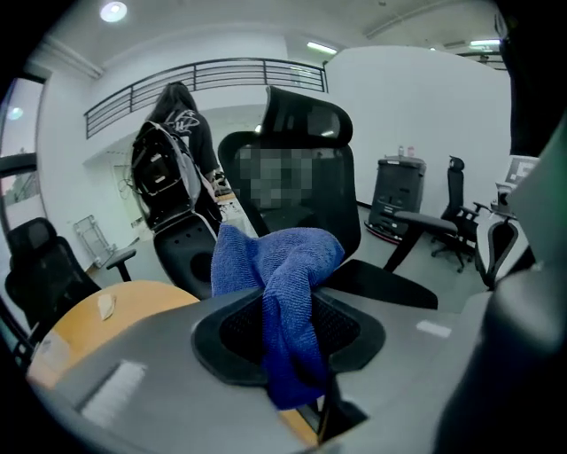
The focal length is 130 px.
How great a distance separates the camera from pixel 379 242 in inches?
61.04

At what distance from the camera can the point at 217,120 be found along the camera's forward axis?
8.024ft

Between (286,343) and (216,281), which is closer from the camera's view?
(286,343)

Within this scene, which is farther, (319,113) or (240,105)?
(240,105)

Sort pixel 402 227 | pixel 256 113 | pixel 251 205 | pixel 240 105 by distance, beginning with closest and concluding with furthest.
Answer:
pixel 251 205 < pixel 402 227 < pixel 240 105 < pixel 256 113

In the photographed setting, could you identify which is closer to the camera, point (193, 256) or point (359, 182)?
point (193, 256)

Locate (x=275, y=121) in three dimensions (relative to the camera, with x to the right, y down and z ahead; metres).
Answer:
(-0.028, -0.237, 0.264)

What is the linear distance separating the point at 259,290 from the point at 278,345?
44 millimetres

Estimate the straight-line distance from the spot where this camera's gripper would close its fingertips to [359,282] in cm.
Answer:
51.2

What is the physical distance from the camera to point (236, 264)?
102 millimetres

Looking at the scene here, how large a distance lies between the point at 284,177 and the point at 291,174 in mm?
23

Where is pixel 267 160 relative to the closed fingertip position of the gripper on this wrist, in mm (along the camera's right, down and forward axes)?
(-55, -209, 197)

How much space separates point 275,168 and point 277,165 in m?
0.011

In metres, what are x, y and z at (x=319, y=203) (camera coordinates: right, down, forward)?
(0.102, -0.064, 0.416)

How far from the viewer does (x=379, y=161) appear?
1362 mm

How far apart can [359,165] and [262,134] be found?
285.4 centimetres

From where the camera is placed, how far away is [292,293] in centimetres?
7.5

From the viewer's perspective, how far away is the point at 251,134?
28.0 cm

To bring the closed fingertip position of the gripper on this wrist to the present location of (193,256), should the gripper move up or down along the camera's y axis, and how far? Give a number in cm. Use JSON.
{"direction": "down", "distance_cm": 10.9}

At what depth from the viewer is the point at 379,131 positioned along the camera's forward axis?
1828 millimetres

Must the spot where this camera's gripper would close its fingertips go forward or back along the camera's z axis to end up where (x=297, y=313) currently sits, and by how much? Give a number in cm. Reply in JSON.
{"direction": "back", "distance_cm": 3.9}

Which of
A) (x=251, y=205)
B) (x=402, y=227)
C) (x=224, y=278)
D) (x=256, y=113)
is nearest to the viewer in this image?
(x=224, y=278)

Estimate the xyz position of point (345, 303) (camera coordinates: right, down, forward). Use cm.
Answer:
(3.1, 4.2, 6.1)

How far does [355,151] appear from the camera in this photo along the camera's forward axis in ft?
7.929

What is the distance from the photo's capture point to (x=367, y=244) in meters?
1.584

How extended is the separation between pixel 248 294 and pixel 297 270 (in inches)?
1.37

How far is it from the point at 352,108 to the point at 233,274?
3436 mm
